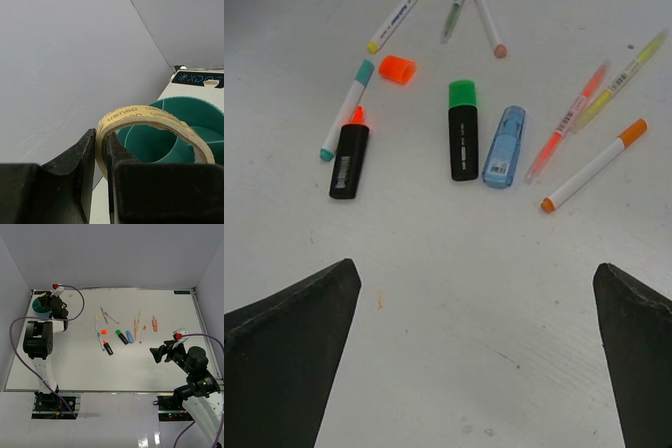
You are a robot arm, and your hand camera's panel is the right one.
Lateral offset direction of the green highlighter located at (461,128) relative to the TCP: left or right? left
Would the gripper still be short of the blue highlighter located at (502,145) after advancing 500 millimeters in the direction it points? no
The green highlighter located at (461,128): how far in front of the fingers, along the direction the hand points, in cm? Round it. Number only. 24
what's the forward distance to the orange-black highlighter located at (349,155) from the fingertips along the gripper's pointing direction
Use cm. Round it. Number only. 23
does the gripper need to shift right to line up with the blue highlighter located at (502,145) yes
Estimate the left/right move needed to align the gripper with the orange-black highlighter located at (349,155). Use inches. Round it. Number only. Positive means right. -5
